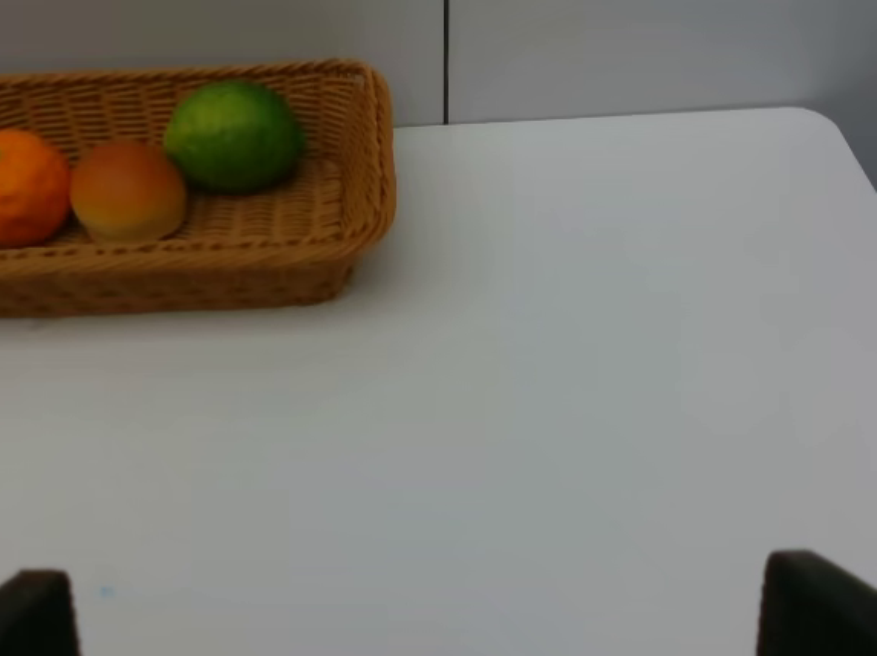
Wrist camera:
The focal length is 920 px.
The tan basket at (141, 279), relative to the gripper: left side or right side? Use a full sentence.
The tan basket at (141, 279) is positioned to the gripper's left.
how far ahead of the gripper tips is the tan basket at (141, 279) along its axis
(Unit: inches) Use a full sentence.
The fingertips would come level with the tan basket at (141, 279) after a forward move of 15.2 inches.
